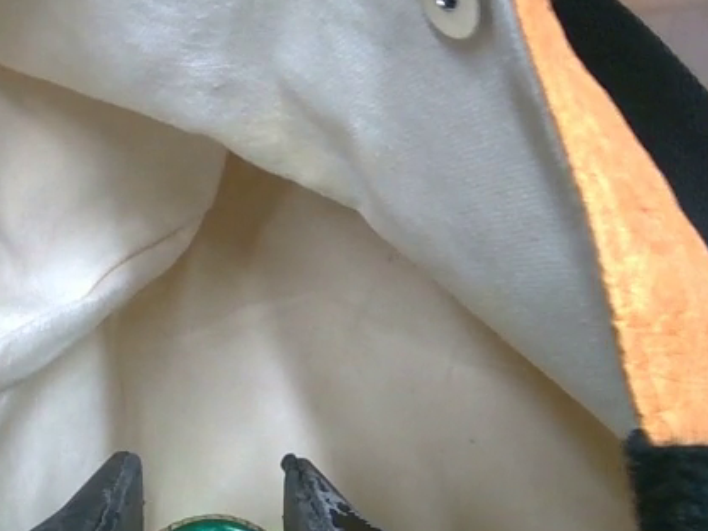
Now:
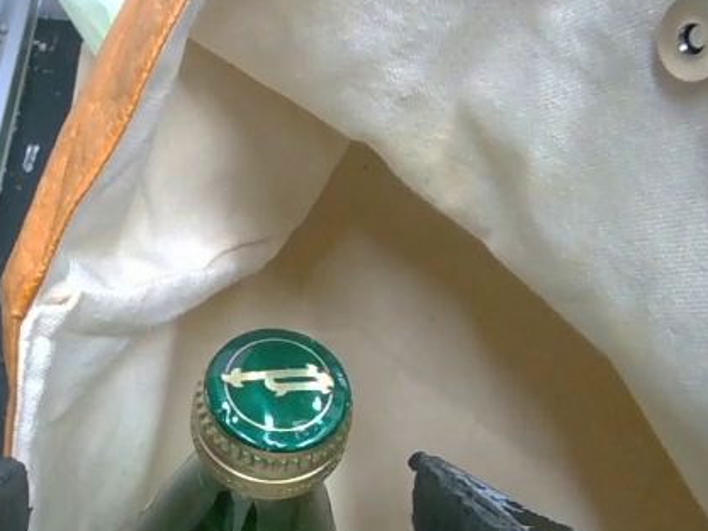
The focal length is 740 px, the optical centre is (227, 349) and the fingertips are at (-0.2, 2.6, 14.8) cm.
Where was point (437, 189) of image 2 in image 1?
[292, 167]
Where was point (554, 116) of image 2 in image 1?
[359, 84]
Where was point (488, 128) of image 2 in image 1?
[309, 102]
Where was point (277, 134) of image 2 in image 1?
[144, 129]
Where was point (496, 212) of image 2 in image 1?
[355, 183]
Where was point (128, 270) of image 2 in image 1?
out of view
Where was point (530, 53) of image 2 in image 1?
[318, 19]
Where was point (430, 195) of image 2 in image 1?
[288, 174]
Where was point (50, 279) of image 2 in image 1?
out of view
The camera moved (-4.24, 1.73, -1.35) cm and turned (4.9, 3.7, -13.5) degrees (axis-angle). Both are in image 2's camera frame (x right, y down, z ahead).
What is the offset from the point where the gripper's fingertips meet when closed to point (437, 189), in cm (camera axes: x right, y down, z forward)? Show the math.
Same point in image 1: (292, 167)
Lens distortion: small
With the camera's turn undone = (292, 167) rotated by (-4.9, -3.7, 13.5) degrees = (276, 247)
Parallax in x = 276 - 437 = -161 px
Pixels from centre = 276 - 227 = 49 px
Depth = (focal length × move right - pixels from centre × move ahead) / parallax = (740 × (-4.24) - 49 × (-1.35)) / (-161) = (-3137.6 - (-66.15)) / (-161) = -3071.45 / (-161) = 19.1 cm
Right of the camera = (x - centre x) × depth / focal length = (437 - 227) × 19.1 / 740 = 5.4 cm
Down from the camera = (y - centre y) × depth / focal length = (189 - 349) × 19.1 / 740 = -4.1 cm
Offset = (right, down, depth) - fingertips = (5.4, -4.1, 19.1) - (-0.2, 2.6, 14.8) = (5.6, -6.7, 4.3) cm
Between the fingers? no
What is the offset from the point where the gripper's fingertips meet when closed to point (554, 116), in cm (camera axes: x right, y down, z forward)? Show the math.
Same point in image 1: (359, 84)
Lens distortion: small
With the camera's turn undone = (359, 84) rotated by (-4.9, -3.7, 13.5) degrees = (357, 186)
Parallax in x = 357 - 554 = -197 px
Pixels from centre = 357 - 227 = 130 px
Depth = (focal length × move right - pixels from centre × move ahead) / parallax = (740 × (-4.24) - 130 × (-1.35)) / (-197) = (-3137.6 - (-175.5)) / (-197) = -2962.1 / (-197) = 15.0 cm
Right of the camera = (x - centre x) × depth / focal length = (554 - 227) × 15.0 / 740 = 6.6 cm
Down from the camera = (y - centre y) × depth / focal length = (116 - 349) × 15.0 / 740 = -4.7 cm
Offset = (right, down, depth) - fingertips = (6.6, -4.7, 15.0) - (-0.2, 2.6, 14.8) = (6.8, -7.3, 0.2) cm
Between the fingers? no
